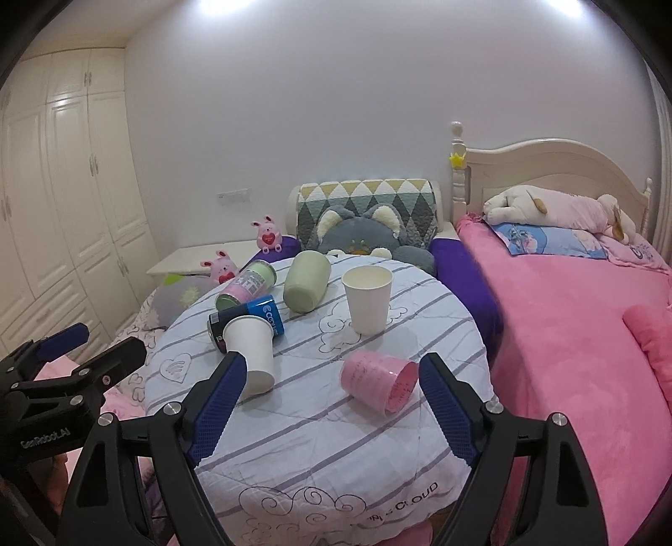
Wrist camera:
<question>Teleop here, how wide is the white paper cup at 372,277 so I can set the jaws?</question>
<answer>~0.058 metres.</answer>
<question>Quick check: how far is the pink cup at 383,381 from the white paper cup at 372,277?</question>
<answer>~0.178 metres.</answer>
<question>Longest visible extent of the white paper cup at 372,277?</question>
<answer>~0.100 metres.</answer>
